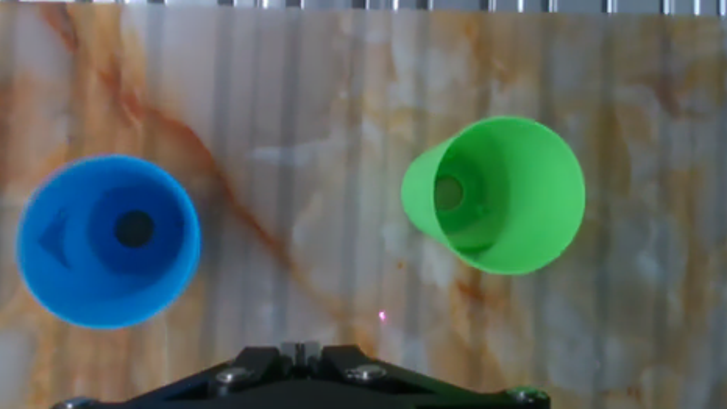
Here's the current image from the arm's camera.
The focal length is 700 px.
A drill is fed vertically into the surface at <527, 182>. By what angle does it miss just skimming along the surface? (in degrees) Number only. 5
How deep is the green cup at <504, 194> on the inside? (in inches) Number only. 4
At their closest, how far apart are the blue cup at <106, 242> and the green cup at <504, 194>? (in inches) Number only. 4
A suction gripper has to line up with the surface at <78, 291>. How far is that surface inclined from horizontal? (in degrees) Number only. 83
